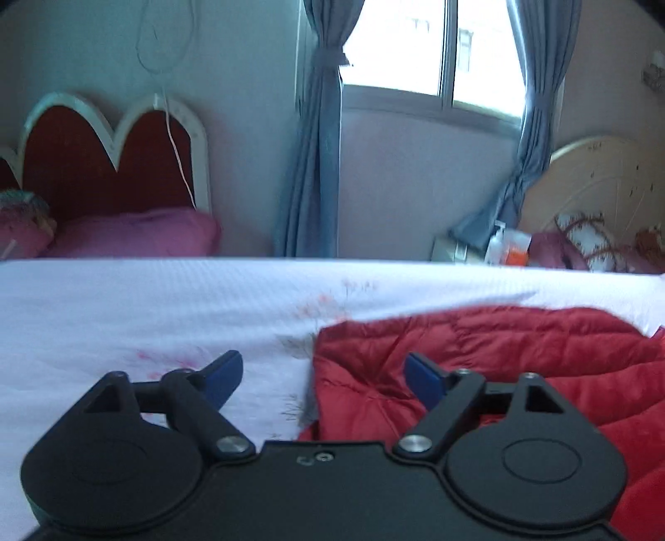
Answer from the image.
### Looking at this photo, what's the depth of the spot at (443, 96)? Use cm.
99.9cm

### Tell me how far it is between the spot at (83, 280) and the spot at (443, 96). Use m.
1.271m

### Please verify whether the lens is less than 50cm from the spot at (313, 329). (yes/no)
yes

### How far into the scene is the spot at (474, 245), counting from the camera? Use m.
1.170m

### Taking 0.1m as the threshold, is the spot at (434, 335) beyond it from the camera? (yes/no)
yes

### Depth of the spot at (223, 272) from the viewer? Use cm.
32.5cm

